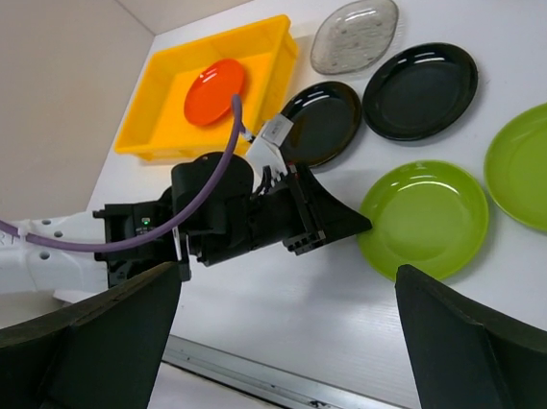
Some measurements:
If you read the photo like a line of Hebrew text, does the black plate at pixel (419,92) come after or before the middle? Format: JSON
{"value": "before"}
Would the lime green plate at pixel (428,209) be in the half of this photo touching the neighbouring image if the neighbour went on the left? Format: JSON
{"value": "no"}
